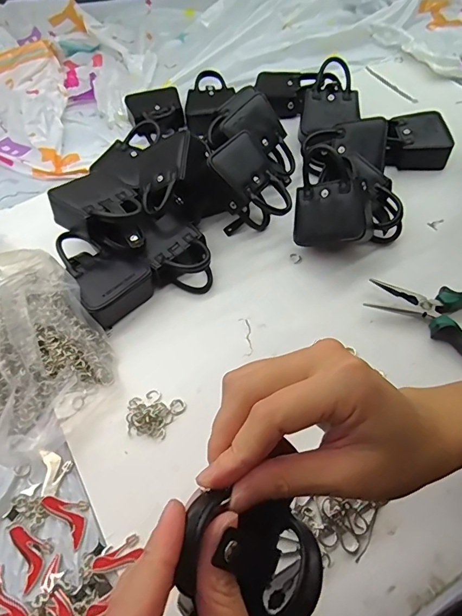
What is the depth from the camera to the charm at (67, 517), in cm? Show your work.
Edge pixels: (42, 498), (79, 547)
Physical size across the view ≈ 4.8 cm
Apparent size = sqrt((79 - 42)^2 + (547 - 498)^2) = 61 px
Focal length ≈ 430 px
Depth = focal length * physical size / apparent size = 430 * 4.8 / 61 = 33.8 cm
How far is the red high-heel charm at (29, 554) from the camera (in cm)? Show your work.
Edge pixels: (14, 525), (30, 591)
Physical size across the view ≈ 5.1 cm
Apparent size = sqrt((30 - 14)^2 + (591 - 525)^2) = 68 px
Depth = focal length * physical size / apparent size = 430 * 5.1 / 68 = 32.2 cm
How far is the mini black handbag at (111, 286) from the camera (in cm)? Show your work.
Edge pixels: (65, 232), (128, 314)
Physical size across the view ≈ 10.6 cm
Apparent size = sqrt((128 - 65)^2 + (314 - 232)^2) = 103 px
Depth = focal length * physical size / apparent size = 430 * 10.6 / 103 = 44.3 cm
